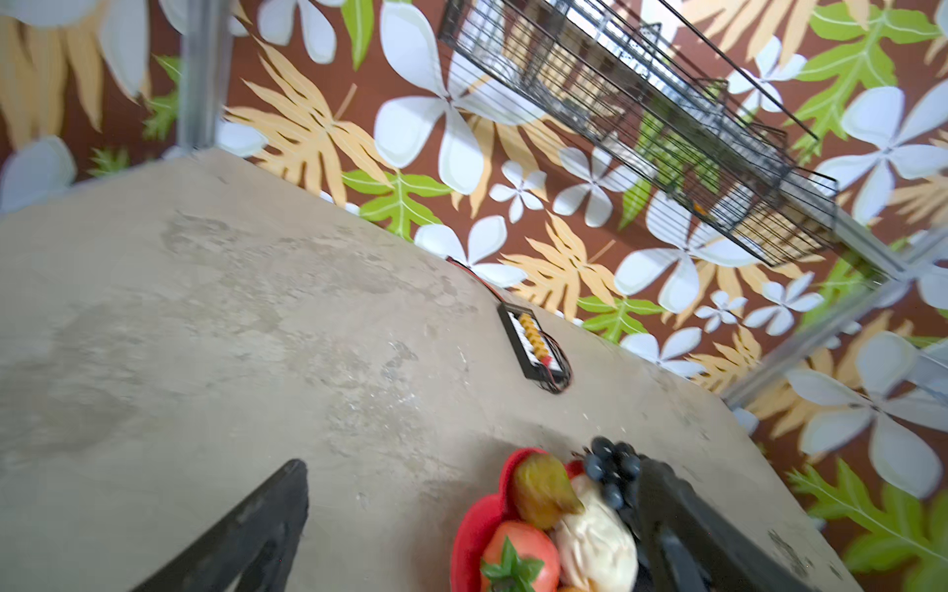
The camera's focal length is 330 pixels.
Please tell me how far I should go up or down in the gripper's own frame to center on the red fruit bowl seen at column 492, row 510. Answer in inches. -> Down 6.3 in
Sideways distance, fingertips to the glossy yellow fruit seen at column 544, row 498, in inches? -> Right 2.3 in
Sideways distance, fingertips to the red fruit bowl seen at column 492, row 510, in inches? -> Right 0.7 in
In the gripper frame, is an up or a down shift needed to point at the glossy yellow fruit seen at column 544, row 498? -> Down
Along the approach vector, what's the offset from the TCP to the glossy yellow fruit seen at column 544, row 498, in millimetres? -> 100 mm
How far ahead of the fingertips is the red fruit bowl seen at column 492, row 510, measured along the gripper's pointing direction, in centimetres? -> 9.2 cm
